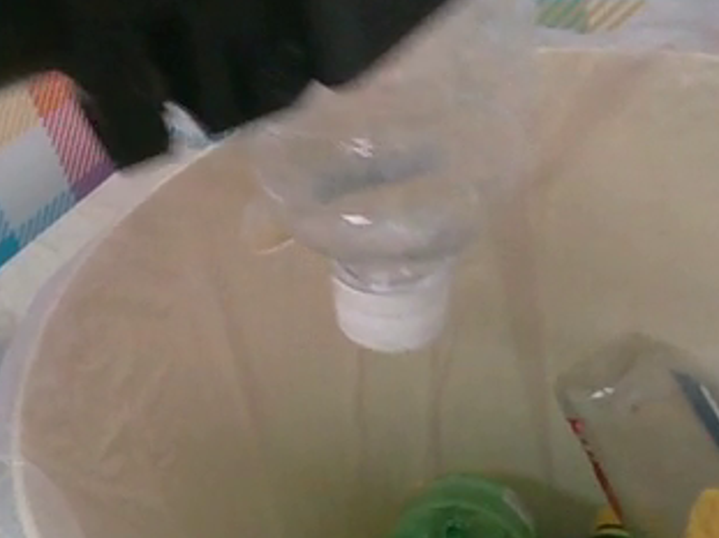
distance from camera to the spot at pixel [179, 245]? roughly 33.1 centimetres
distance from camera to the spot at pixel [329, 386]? roughly 40.9 centimetres
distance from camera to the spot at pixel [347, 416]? roughly 42.1 centimetres
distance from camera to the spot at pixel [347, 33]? roughly 13.7 centimetres
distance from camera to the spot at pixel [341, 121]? roughly 20.2 centimetres
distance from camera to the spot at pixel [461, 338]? roughly 42.2 centimetres
